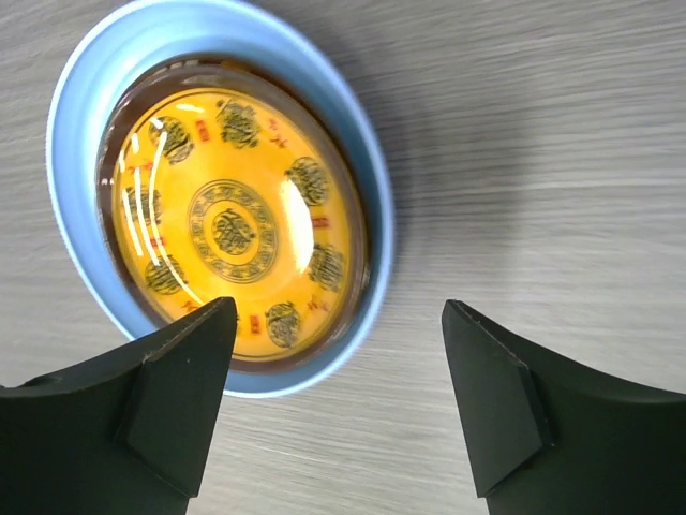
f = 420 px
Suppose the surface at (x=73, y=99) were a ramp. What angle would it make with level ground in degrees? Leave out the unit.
49
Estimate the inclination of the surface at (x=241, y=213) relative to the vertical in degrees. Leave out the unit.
90
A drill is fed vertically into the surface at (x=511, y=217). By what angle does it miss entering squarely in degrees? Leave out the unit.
0
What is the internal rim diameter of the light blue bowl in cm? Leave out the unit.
18.8
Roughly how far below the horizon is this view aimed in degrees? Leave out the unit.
61
